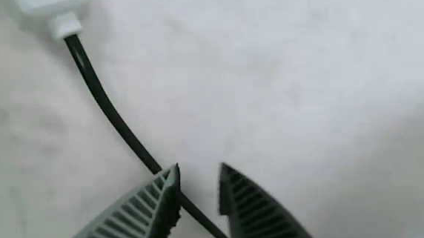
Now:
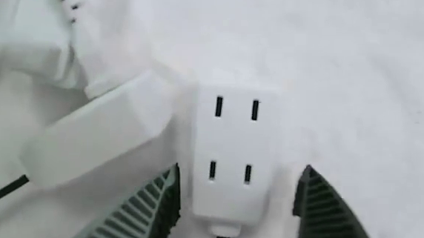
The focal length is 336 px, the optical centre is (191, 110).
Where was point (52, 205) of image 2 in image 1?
out of view
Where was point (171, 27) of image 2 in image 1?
out of view
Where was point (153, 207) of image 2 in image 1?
on the gripper
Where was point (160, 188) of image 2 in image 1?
on the gripper
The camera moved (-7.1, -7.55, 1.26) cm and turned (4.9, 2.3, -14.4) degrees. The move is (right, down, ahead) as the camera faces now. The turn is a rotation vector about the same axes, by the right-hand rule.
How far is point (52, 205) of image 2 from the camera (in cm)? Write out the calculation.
Same point in image 1: out of view, so can't triangulate
Depth ≈ 13.1 cm
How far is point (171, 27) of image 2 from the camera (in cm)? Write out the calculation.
Same point in image 1: out of view, so can't triangulate
Depth ≈ 11.9 cm
